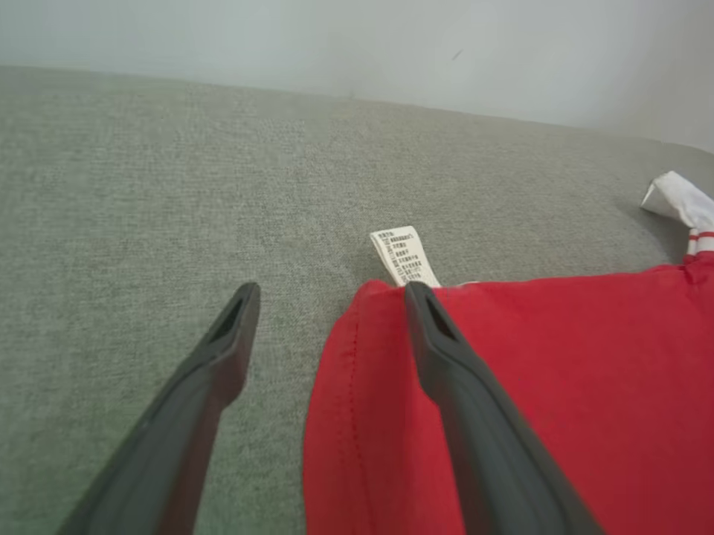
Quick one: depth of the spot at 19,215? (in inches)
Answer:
4.7 inches
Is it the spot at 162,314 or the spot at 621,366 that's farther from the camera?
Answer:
The spot at 621,366
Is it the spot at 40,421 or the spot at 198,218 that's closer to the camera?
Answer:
The spot at 40,421
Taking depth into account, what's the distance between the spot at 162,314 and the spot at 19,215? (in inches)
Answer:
2.7 inches
